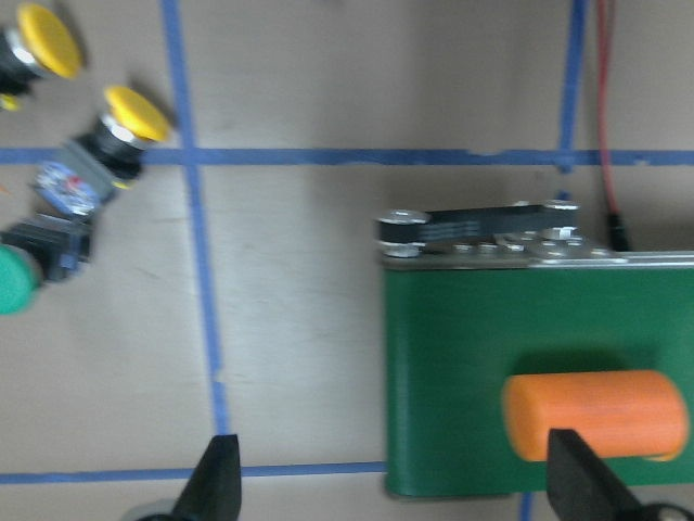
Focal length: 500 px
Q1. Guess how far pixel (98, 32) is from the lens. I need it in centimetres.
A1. The depth is 28.1cm.

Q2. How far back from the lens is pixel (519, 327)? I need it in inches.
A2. That's 10.9in.

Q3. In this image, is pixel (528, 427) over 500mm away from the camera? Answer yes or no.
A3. no

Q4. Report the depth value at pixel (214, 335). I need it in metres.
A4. The depth is 0.346m.

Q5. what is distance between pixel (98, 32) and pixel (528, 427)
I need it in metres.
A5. I'd say 0.326m.

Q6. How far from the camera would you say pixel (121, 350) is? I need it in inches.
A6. I'd say 13.6in.

